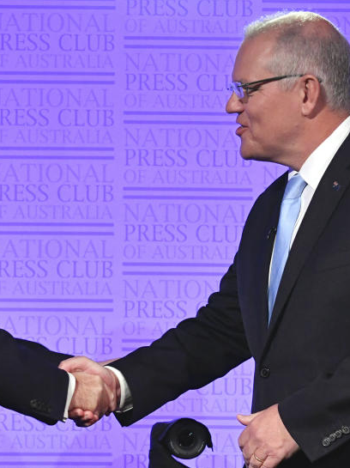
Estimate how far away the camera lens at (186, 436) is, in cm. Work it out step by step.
Edge pixels: (160, 439), (211, 439)
True size ≈ 13.5 cm
Apparent size = 211 − 160 = 51 px
Focal length ≈ 2140 px
Depth = focal length × true size / apparent size = 2140 × 13.5 / 51 = 566.5 cm
